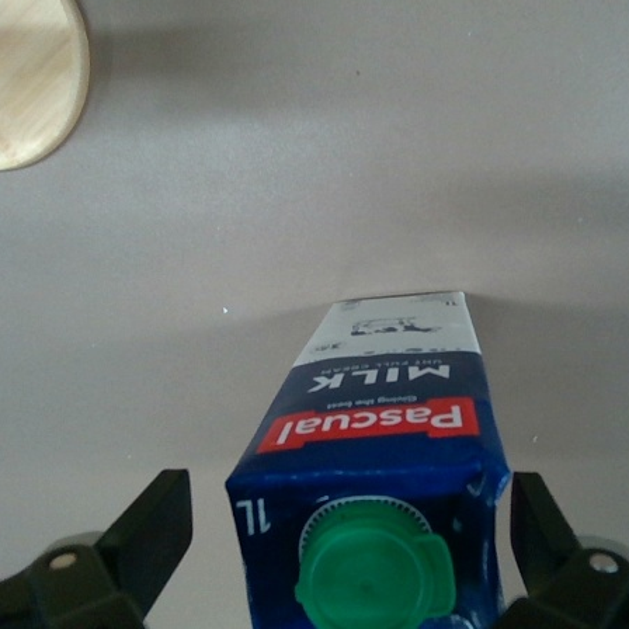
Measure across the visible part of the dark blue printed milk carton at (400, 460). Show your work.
Real size ≈ 6.4 cm
Endpoints: (240, 460), (504, 460)
Size in the image = 504 - 240 = 264 px
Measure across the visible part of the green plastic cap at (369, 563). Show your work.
Real size ≈ 3.3 cm
Endpoints: (301, 563), (451, 563)
Size in the image = 451 - 301 = 150 px
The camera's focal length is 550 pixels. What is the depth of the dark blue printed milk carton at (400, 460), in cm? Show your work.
Depth = focal length × real size / size in the image = 550 × 6.4 / 264 = 13.3 cm
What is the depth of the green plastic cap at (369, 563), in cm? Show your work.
Depth = focal length × real size / size in the image = 550 × 3.3 / 150 = 12.1 cm
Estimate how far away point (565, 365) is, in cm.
31.6
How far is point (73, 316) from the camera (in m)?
0.324
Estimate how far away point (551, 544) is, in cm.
11.5
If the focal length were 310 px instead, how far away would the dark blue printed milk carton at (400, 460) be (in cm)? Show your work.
Depth = focal length × real size / size in the image = 310 × 6.4 / 264 = 7.5 cm
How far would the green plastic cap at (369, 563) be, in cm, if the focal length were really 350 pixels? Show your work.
Depth = focal length × real size / size in the image = 350 × 3.3 / 150 = 7.7 cm
